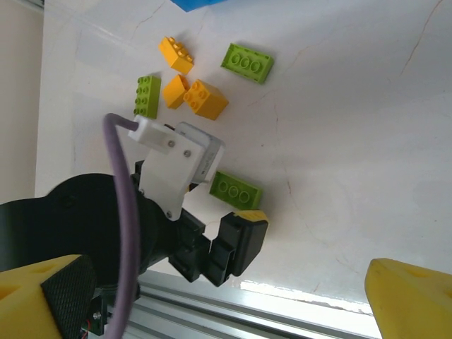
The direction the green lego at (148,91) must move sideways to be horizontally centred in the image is right.
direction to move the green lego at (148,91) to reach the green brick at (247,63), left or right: right
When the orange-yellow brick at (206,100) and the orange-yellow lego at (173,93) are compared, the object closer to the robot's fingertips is the orange-yellow brick.
